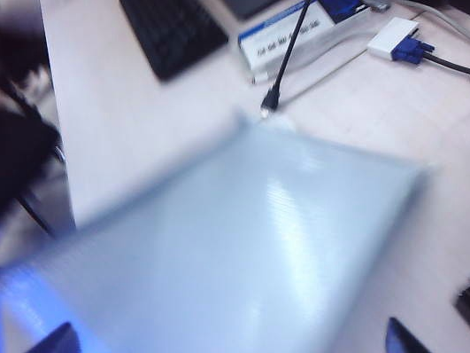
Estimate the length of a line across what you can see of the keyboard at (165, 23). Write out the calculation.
Real span ≈ 13.4 cm
Endpoints: (139, 42), (198, 0)
Apparent span = √((198 - 139)² + (42 - 0)²) = 72 px
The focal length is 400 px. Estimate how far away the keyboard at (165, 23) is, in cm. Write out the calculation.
Depth = focal length × real span / apparent span = 400 × 13.4 / 72 = 74.4 cm
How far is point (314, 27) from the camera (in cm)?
58.0
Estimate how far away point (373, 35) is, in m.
0.559
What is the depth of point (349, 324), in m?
0.355
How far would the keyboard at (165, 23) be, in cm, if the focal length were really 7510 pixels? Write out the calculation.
Depth = focal length × real span / apparent span = 7510 × 13.4 / 72 = 1397.7 cm
